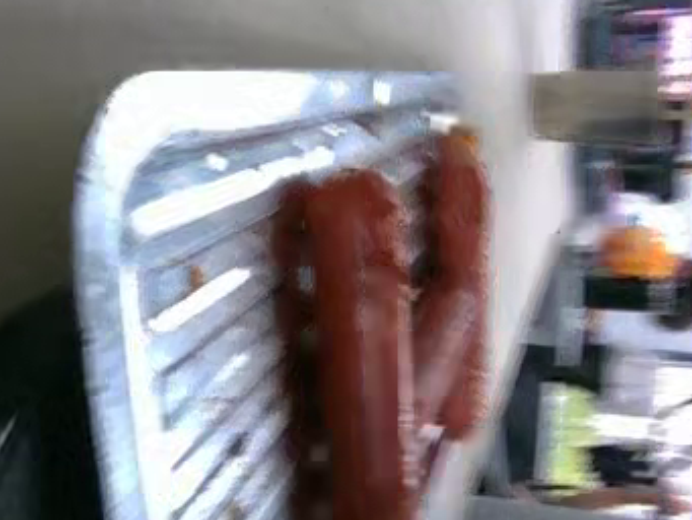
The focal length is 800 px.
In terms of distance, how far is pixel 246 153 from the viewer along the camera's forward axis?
3.68 inches

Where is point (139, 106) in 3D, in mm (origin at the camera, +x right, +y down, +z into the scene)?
(-19, -14, 72)

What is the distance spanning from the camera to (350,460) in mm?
110

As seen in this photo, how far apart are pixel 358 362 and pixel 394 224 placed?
0.02 metres

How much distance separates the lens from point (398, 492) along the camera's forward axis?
11.2cm

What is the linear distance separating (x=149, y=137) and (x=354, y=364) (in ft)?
0.15

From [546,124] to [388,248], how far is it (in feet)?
1.36

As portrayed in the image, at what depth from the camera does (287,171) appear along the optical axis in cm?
10.4

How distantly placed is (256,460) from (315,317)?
2.1 centimetres

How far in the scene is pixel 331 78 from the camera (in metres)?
0.11

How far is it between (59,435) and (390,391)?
51mm

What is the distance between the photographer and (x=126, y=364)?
65mm

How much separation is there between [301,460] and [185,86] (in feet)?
0.18

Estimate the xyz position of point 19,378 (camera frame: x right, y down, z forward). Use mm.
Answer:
(-27, 10, 66)

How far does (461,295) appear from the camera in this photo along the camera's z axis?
0.18 metres

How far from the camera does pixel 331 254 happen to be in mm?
103

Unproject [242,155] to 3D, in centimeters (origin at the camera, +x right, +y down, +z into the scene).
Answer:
(-1.2, -1.2, 9.3)

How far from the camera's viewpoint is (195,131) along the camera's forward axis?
8.1 cm
